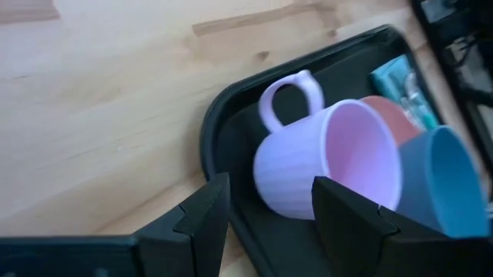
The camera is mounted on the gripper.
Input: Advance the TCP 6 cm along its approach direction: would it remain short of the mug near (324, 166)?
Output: no
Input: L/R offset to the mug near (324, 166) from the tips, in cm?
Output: right by 3.5
